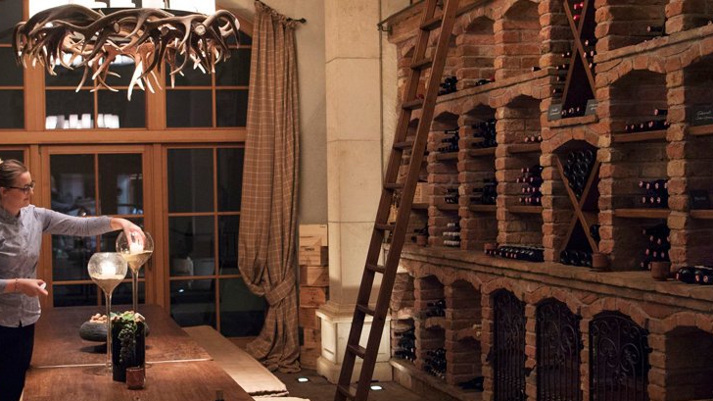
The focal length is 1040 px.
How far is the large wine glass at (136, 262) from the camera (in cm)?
407.8
